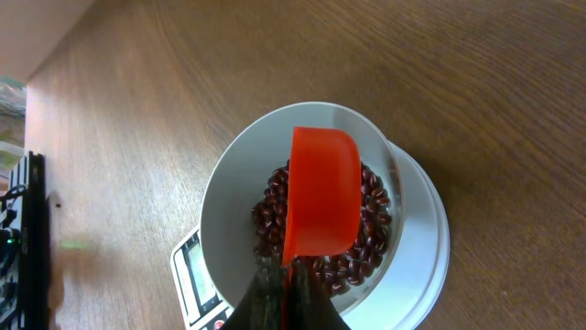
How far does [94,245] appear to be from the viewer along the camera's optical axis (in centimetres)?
37.0

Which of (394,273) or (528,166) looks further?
(528,166)

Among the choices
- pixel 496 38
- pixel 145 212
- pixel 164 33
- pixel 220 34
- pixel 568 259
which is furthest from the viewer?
pixel 164 33

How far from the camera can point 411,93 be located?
0.24m

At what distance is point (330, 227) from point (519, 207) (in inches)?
5.61

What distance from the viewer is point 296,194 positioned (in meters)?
0.11

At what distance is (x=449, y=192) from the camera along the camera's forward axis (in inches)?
7.87

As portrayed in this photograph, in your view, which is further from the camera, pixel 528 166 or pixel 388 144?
pixel 528 166

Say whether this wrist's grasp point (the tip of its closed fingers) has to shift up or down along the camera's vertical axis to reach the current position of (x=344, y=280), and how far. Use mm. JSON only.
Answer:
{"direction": "down", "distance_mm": 30}

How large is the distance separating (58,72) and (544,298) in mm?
877

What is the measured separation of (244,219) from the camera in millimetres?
205

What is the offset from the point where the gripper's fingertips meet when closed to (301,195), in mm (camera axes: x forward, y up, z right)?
(13, 24, 4)

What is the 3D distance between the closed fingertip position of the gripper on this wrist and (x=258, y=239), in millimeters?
114

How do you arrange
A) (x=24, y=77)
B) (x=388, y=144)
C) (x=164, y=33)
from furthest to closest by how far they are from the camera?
1. (x=24, y=77)
2. (x=164, y=33)
3. (x=388, y=144)

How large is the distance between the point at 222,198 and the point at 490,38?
231 mm

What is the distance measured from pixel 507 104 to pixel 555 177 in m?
0.06

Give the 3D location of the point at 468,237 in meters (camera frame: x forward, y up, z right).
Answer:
(0.185, -0.046, 0.112)

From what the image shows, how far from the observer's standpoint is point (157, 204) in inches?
13.33

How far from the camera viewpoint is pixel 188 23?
0.46m

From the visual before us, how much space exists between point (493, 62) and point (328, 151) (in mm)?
182

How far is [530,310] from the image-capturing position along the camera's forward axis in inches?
6.31

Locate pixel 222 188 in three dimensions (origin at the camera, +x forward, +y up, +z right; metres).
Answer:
(0.193, -0.016, -0.044)

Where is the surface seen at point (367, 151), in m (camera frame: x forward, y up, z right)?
(0.173, 0.007, 0.045)

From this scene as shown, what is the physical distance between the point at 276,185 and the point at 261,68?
18.0cm

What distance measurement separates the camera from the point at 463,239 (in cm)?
18.6

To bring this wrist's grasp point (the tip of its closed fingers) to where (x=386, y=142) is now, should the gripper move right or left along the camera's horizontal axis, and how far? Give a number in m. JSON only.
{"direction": "right", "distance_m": 0.046}

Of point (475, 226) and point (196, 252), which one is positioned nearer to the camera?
point (475, 226)
